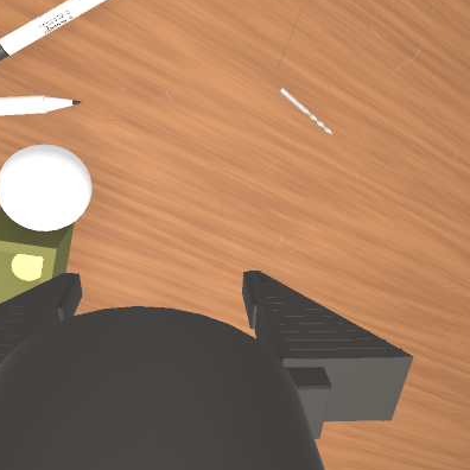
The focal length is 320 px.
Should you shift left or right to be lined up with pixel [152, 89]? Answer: left
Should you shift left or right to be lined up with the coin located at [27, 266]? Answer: left
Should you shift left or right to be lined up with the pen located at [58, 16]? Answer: left
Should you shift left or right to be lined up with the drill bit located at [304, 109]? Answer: right
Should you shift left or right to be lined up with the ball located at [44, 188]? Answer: left
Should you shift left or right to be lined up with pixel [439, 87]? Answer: right
